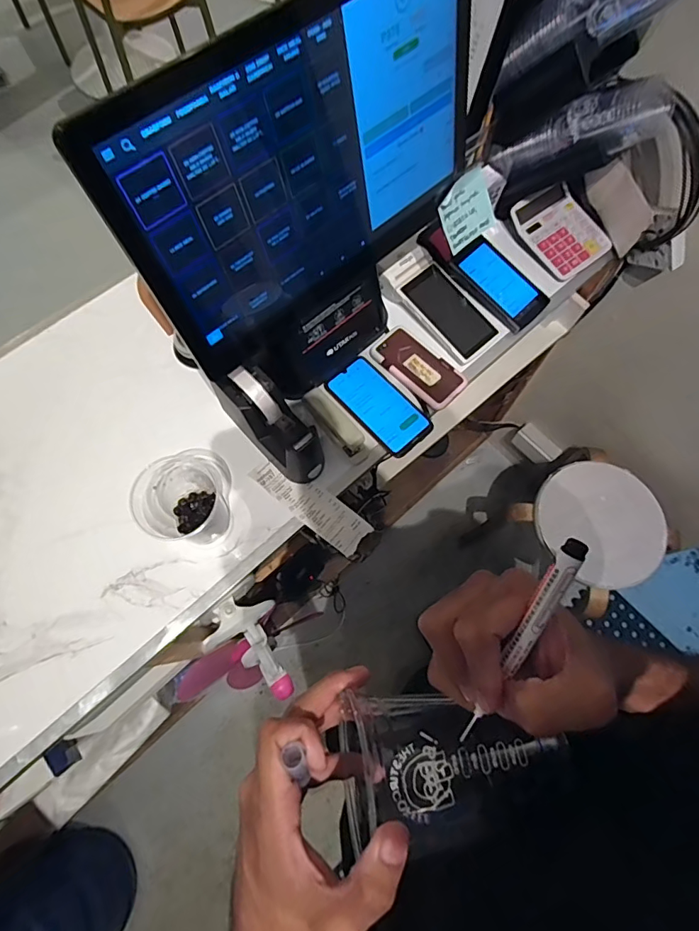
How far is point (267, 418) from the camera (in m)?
0.572
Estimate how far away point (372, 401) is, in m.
0.678
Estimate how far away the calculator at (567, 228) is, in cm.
76.0
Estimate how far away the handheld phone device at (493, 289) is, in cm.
72.6
